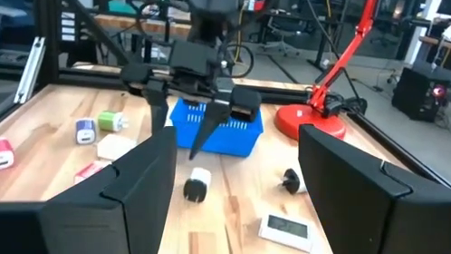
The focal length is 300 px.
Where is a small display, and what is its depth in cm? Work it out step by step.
Pixel: (281, 224)
Edges: (268, 220), (307, 232)
Size in the image = sqrt((307 - 268)^2 + (232 - 220)^2) = 41 px
Real size: about 4.7 cm
Depth = focal length * real size / size in the image = 300 * 4.7 / 41 = 34.4 cm
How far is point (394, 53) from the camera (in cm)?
490.5
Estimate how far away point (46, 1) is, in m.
0.613
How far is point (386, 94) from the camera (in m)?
3.667
